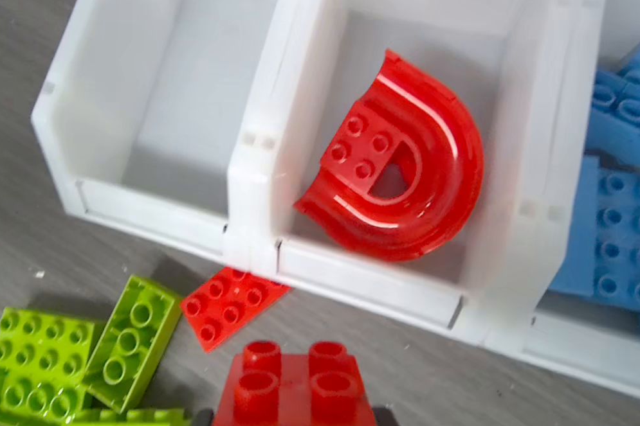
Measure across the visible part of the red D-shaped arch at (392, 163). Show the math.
True span ≈ 7.6 cm
Opposite edges: (339, 131), (471, 213)
Span in the image = √((471 − 339)² + (213 − 131)²) = 155 px
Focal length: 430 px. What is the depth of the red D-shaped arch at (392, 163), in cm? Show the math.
Distance = focal length × true span ÷ span in the image = 430 × 7.6 ÷ 155 = 21.1 cm
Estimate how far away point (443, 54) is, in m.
0.267
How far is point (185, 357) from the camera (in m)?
0.259
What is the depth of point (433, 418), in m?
0.230
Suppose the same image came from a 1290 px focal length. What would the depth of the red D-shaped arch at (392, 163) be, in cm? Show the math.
Distance = focal length × true span ÷ span in the image = 1290 × 7.6 ÷ 155 = 63.3 cm
